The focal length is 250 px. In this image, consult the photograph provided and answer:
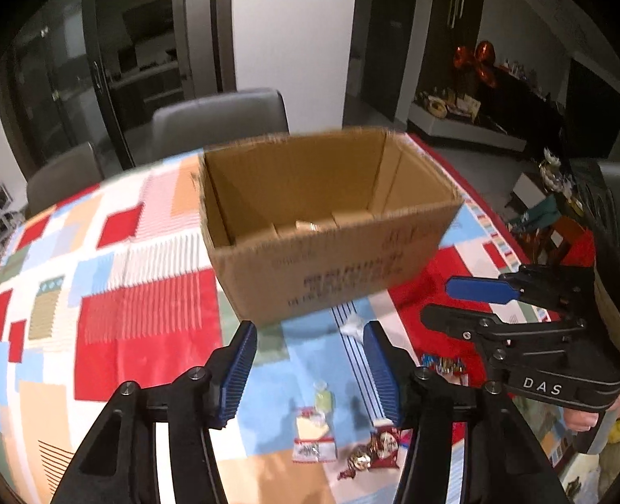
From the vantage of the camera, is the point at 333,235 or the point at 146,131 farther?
the point at 146,131

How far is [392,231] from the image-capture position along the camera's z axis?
0.195 m

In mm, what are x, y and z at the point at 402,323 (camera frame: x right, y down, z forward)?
(116, 88, 285)

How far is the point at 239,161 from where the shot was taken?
0.833 ft

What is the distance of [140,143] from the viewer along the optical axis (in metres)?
2.113

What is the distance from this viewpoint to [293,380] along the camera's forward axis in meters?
0.240

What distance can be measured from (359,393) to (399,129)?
2.819 m

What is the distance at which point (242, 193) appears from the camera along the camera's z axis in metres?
0.290

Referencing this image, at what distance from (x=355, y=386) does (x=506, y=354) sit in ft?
0.629

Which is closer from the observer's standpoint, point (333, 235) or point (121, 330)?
point (333, 235)

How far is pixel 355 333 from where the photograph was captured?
10.75 inches

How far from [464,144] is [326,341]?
9.883ft

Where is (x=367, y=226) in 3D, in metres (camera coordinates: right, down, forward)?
(0.042, -0.019, 0.178)

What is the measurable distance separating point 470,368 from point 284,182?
0.340 meters

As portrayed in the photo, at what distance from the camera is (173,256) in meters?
0.334

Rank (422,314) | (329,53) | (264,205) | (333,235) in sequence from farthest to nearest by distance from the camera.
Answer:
(329,53) > (264,205) > (333,235) > (422,314)

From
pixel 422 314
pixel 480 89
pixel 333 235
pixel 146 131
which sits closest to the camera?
pixel 422 314

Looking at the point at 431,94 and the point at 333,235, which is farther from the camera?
the point at 431,94

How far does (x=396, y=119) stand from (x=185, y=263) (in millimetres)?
2884

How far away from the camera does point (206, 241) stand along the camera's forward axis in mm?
156

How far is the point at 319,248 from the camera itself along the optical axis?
0.591ft

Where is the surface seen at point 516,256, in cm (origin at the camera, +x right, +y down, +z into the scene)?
(40.8, 0.2, 36.4)

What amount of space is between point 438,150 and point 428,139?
183 mm
